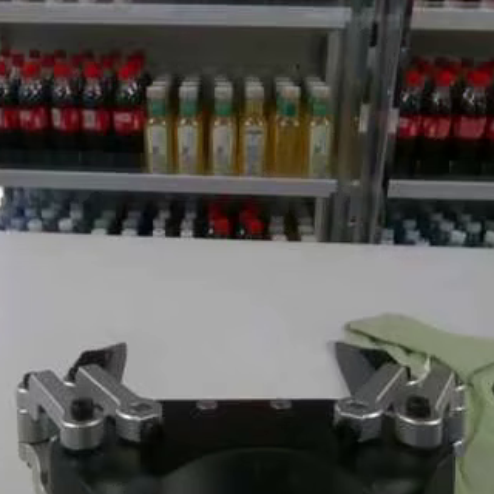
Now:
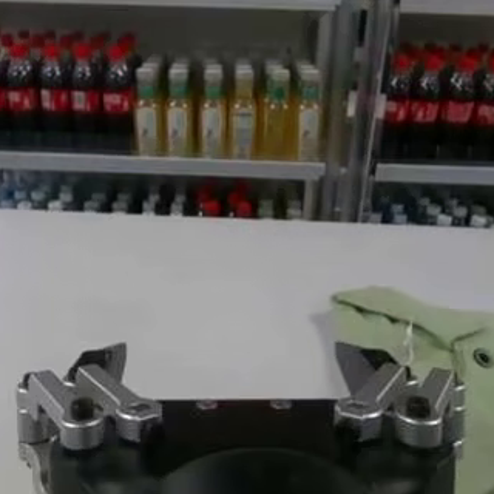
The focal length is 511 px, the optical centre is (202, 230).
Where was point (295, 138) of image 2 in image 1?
[306, 155]
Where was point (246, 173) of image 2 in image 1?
[257, 190]
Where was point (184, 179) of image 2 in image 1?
[194, 197]
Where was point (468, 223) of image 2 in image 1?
[483, 239]
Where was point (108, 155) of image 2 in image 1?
[119, 173]
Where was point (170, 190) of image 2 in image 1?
[180, 207]
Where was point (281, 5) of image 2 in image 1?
[291, 23]
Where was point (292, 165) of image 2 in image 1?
[303, 183]
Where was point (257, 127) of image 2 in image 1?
[267, 144]
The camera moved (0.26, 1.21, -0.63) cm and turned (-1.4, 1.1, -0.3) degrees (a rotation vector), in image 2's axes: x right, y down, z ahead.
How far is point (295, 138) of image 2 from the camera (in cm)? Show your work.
Match in image 1: (306, 155)
Lens distortion: small
With the camera's turn undone = (306, 155) rotated by (1.4, -1.1, 0.3) degrees = (297, 143)
Disparity in y = 143 - 138 = 5 px, too small to triangulate
Estimated depth ≈ 115.7 cm
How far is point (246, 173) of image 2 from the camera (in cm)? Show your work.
Match in image 1: (257, 190)
Lens distortion: small
With the camera's turn undone = (257, 190) rotated by (1.4, -1.1, 0.3) degrees = (247, 178)
Disparity in y = 178 - 173 = 5 px, too small to triangulate
Estimated depth ≈ 116.2 cm
